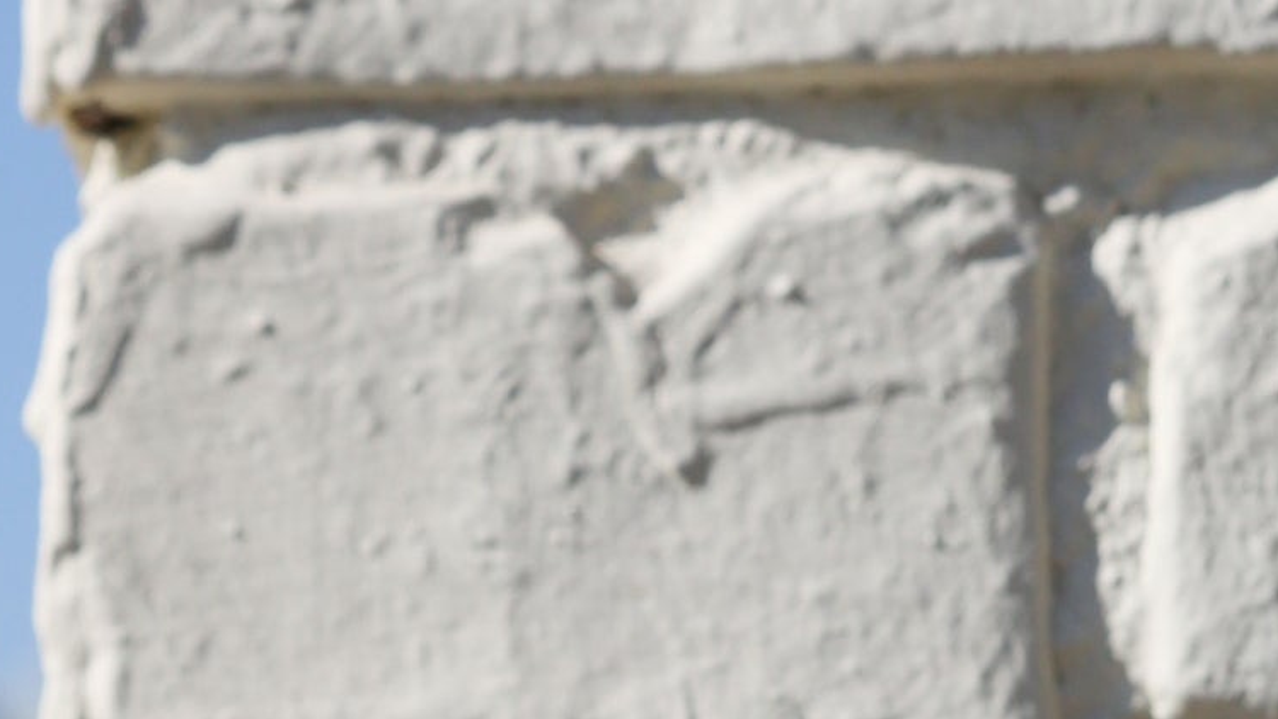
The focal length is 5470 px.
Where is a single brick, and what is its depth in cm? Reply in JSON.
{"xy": [546, 465], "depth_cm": 59.2}
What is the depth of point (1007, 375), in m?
0.58
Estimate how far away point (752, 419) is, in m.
0.59
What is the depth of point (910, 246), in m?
0.59
